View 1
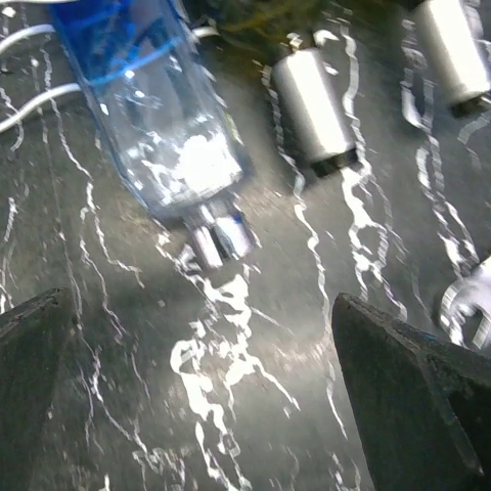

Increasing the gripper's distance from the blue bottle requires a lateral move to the right.
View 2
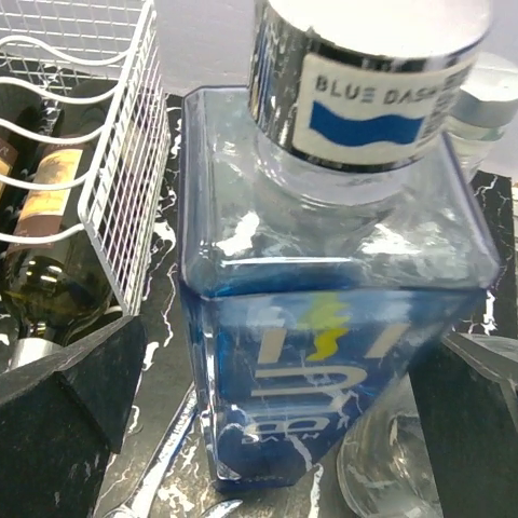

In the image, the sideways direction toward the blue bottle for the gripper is right.
